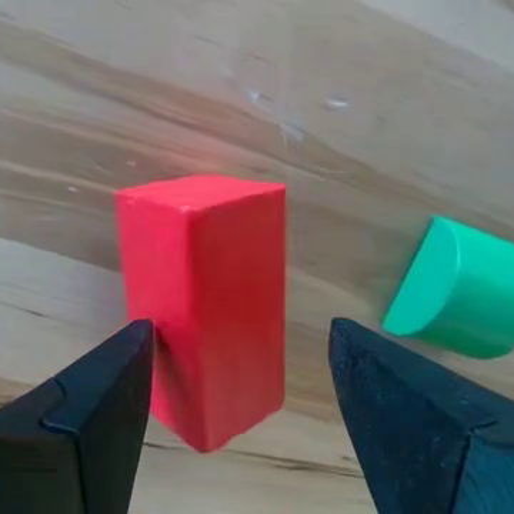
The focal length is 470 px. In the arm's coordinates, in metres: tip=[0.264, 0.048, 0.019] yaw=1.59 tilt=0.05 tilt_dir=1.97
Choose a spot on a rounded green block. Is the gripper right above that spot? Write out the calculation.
Rounded green block: pixel (469, 290)
Going straight down, the gripper lands at: (248, 336)
Error right in the image ≈ 0.063 m
Error up in the image ≈ 0.003 m
Image right, in the arm's axes = (cos(yaw), sin(yaw)) = (cos(1.59), sin(1.59)) = (-0.019, 1.000)
Image up, in the arm's axes = (-sin(yaw), cos(yaw)) = (-1.000, -0.019)
Move = error right × image right + error up × image up = 0.063 × (-0.019, 1.000) + 0.003 × (-1.000, -0.019) = (-0.004, 0.063) m
Goal = tip + move = (0.264, 0.048) + (-0.004, 0.063) = (0.260, 0.111) m
Length of the move = √((-0.004)² + 0.063²) = 0.063 m
Lined up (within 0.02 m)? 0.063 ≥ 0.02, so no
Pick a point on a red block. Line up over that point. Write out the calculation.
Red block: pixel (209, 321)
Going straight down, the gripper lands at: (248, 336)
Error right in the image ≈ -0.009 m
Error up in the image ≈ 0.006 m
Image right, in the arm's axes = (cos(yaw), sin(yaw)) = (cos(1.59), sin(1.59)) = (-0.019, 1.000)
Image up, in the arm's axes = (-sin(yaw), cos(yaw)) = (-1.000, -0.019)
Move = error right × image right + error up × image up = -0.009 × (-0.019, 1.000) + 0.006 × (-1.000, -0.019) = (-0.006, -0.009) m
Goal = tip + move = (0.264, 0.048) + (-0.006, -0.009) = (0.258, 0.039) m
Length of the move = √((-0.006)² + (-0.009)²) = 0.011 m
Lined up before the move (within 0.02 m)? 0.011 < 0.02, so yes
